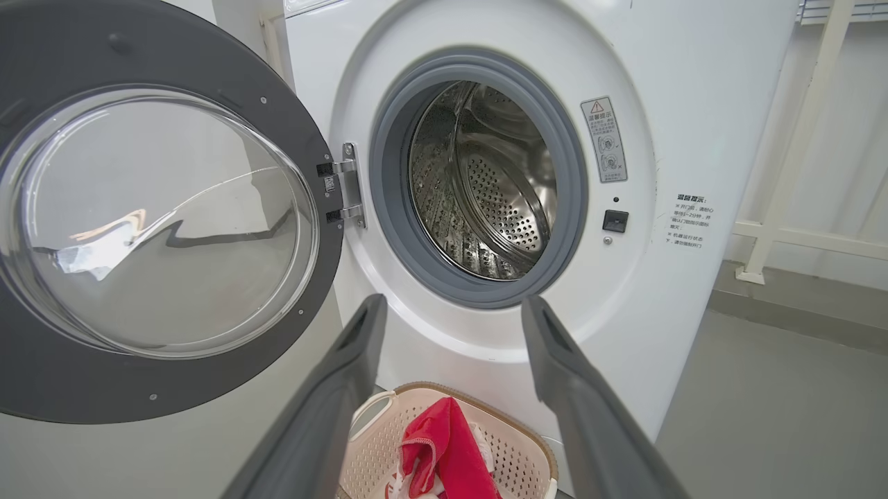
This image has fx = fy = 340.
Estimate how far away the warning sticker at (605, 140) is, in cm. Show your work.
Real size ≈ 8.1 cm
Edges: (595, 99), (616, 181)
Size in the image = √((616 - 595)² + (181 - 99)²) = 85 px
Depth = focal length · real size / size in the image = 340 · 8.1 / 85 = 32.4 cm
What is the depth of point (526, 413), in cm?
51.1
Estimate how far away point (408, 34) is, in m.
0.406
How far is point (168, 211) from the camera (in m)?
0.388
